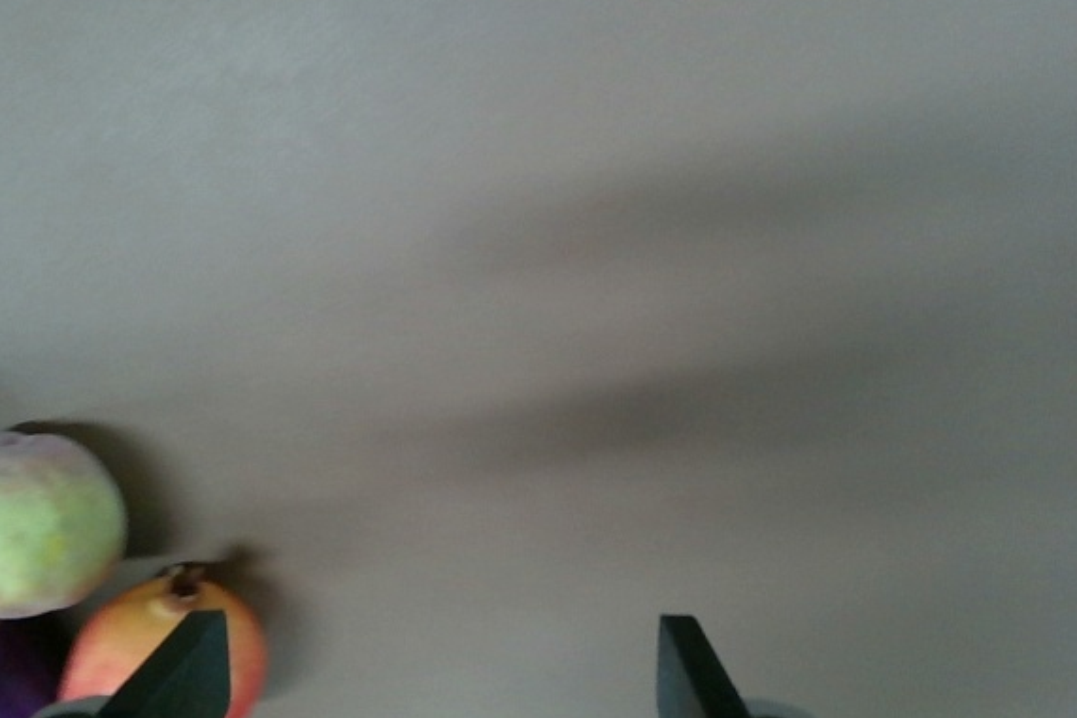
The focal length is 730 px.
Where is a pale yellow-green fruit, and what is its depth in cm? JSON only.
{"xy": [6, 519], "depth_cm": 25.5}
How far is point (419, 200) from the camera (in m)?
0.269
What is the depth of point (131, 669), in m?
0.269
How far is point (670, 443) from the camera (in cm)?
29.2
